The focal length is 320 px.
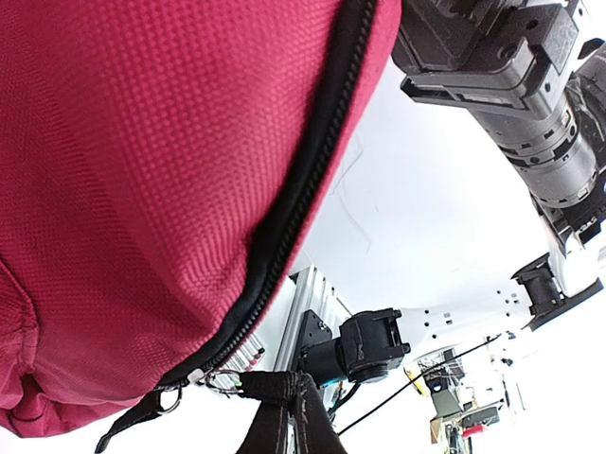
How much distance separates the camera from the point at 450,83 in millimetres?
118

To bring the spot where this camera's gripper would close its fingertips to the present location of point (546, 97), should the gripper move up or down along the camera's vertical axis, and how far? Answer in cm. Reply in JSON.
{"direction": "up", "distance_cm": 9.4}

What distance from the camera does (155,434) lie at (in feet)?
0.746

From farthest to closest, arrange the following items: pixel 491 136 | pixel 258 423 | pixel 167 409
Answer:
pixel 167 409, pixel 491 136, pixel 258 423

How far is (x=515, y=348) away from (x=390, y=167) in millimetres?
2791

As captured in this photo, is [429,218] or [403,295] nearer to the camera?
[429,218]

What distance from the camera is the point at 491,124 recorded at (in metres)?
0.135

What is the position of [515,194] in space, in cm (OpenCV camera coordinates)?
(35.7, -4.3, 43.7)

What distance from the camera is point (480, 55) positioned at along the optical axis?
0.094 meters

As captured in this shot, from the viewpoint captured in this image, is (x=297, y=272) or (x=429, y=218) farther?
(x=297, y=272)

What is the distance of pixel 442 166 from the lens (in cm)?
44.6

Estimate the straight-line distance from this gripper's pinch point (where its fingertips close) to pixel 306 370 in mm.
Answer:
349

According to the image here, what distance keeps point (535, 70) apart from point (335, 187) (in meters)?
0.417

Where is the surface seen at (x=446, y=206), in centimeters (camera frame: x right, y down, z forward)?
(24.2, -2.3, 47.6)

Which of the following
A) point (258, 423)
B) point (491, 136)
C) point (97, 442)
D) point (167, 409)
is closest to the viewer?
point (258, 423)

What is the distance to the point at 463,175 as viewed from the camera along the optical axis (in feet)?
1.461

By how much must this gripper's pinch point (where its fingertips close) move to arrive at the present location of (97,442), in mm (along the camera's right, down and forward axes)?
(-159, 126, 89)

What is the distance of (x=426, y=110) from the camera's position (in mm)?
410

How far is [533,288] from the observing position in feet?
1.152

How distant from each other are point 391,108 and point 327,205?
18.4 cm

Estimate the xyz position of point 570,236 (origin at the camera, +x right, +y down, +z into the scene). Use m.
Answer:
(0.203, 0.012, 0.177)

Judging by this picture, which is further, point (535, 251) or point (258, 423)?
point (535, 251)

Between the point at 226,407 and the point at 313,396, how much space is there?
291mm

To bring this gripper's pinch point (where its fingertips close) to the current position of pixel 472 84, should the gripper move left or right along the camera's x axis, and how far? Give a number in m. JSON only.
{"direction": "right", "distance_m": 0.069}

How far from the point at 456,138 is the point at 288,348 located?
389mm

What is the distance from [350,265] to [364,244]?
5.1 centimetres

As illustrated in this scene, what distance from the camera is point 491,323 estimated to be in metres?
0.343
